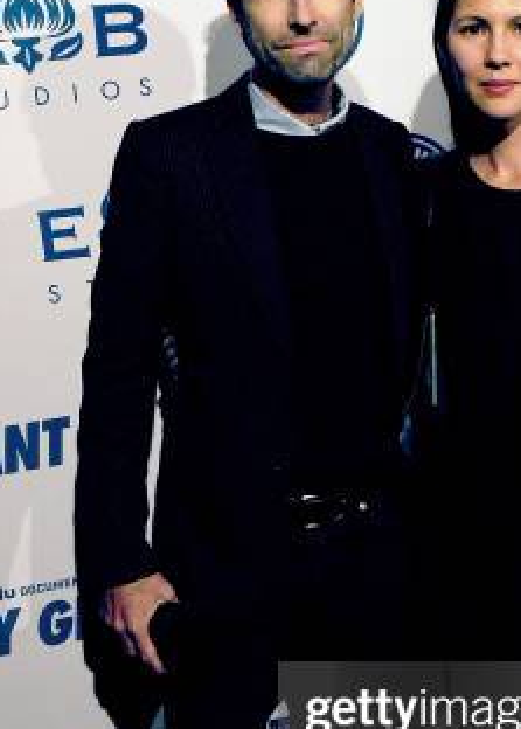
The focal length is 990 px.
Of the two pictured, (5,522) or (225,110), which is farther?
(5,522)

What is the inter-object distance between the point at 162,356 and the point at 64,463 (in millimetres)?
423

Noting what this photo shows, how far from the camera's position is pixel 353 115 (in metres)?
1.97

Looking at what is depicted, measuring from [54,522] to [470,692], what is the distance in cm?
100

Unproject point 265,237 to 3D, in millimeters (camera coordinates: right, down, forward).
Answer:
(11, -222, 1816)

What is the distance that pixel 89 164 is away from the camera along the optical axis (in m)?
2.17

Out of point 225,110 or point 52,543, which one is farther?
point 52,543

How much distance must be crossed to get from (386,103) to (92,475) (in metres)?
1.06

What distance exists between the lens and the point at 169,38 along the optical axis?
85.1 inches

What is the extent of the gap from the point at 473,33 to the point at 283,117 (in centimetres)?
37

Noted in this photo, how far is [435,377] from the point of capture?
1.91 meters

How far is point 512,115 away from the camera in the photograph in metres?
1.81

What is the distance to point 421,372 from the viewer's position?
1.95 metres

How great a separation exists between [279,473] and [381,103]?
92 cm

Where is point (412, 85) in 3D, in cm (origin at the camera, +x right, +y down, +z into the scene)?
(34, -62, 230)

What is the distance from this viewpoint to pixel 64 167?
2.15 meters

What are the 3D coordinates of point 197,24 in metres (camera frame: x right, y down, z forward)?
(-0.12, -0.69, 2.17)

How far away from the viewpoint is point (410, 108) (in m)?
2.30

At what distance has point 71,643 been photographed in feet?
7.59

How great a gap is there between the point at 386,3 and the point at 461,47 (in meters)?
0.48
